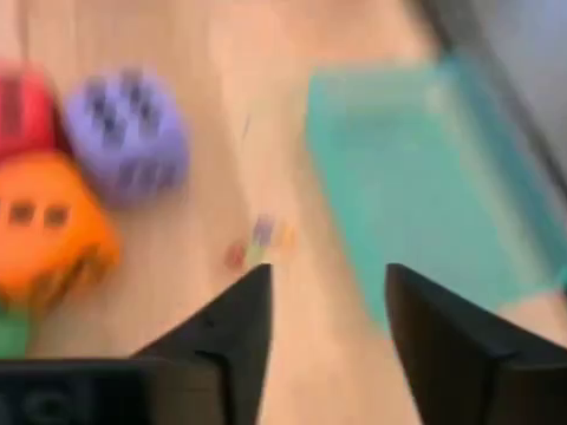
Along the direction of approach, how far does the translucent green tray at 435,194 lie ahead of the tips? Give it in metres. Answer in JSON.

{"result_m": 0.300}

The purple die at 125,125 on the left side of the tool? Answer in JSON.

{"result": true}

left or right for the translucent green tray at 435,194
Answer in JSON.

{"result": "right"}

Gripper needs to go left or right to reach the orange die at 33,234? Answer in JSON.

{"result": "left"}

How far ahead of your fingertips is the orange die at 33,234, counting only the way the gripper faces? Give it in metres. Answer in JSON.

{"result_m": 0.129}

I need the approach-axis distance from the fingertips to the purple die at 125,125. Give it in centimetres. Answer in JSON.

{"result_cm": 19.8}

